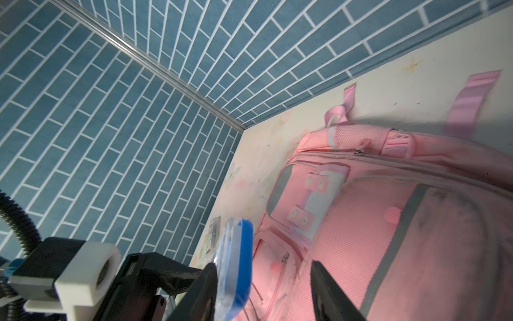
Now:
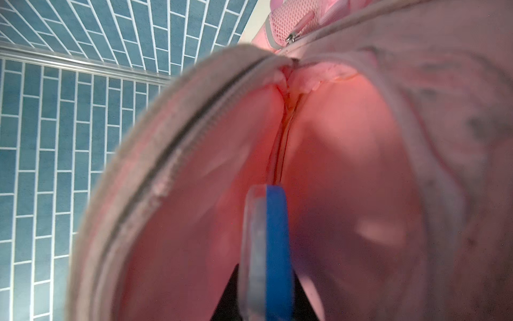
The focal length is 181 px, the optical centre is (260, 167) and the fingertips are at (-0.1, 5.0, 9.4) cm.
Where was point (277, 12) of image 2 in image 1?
[341, 128]
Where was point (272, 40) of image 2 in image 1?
[331, 140]
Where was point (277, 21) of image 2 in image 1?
[339, 132]
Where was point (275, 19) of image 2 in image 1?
[338, 131]
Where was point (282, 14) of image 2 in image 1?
[345, 130]
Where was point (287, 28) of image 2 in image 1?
[346, 139]
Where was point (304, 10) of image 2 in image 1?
[363, 136]
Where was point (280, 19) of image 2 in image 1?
[343, 133]
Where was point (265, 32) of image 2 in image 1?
[326, 134]
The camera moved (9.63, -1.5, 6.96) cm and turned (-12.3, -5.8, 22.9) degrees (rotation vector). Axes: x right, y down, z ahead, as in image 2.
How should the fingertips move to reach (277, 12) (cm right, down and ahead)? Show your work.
In image 1: (341, 128)
Lens distortion: small
Without the rotation = (341, 128) rotated by (12.3, 5.8, -22.9) degrees = (339, 45)
Disparity in x = 339 - 277 = 62 px
Pixels from centre = 339 - 260 = 79 px
Depth = (focal length * move right - pixels from centre * move ahead) / disparity = (181 * 9.63 - 79 * 6.96) / 62 = (1743.03 - 549.84) / 62 = 1193.19 / 62 = 19.2 cm
Right of the camera ~ 1.7 cm
Down from the camera ~ -15.5 cm
From the fingertips = (right, down, depth) - fingertips = (1.7, -15.5, 19.2) - (-0.1, 5.0, 9.4) = (1.8, -20.5, 9.8) cm
Is that point where the fingertips would close? no
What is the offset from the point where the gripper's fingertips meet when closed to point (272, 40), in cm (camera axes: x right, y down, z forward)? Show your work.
In image 1: (331, 140)
Lens distortion: small
Without the rotation = (331, 140) rotated by (12.3, 5.8, -22.9) degrees = (332, 64)
Disparity in x = 332 - 272 = 60 px
Pixels from centre = 332 - 260 = 72 px
Depth = (focal length * move right - pixels from centre * move ahead) / disparity = (181 * 9.63 - 72 * 6.96) / 60 = (1743.03 - 501.12) / 60 = 1241.91 / 60 = 20.7 cm
Right of the camera ~ 1.4 cm
Down from the camera ~ -13.7 cm
From the fingertips = (right, down, depth) - fingertips = (1.4, -13.7, 20.7) - (-0.1, 5.0, 9.4) = (1.5, -18.7, 11.3) cm
Is that point where the fingertips would close? no
